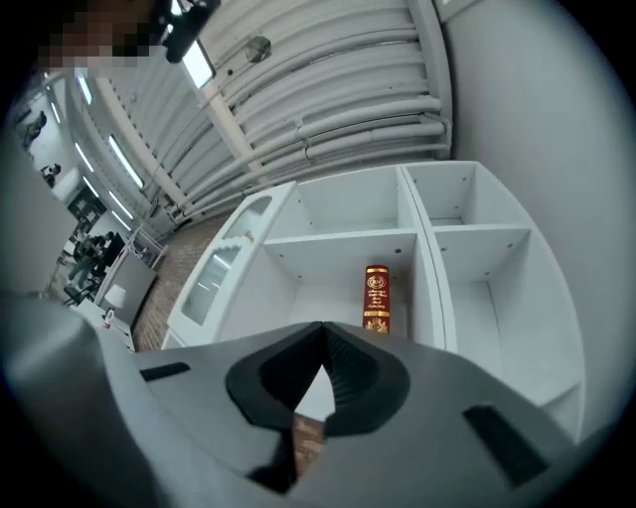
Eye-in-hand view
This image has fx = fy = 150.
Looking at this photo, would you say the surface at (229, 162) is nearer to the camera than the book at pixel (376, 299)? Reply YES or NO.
NO.
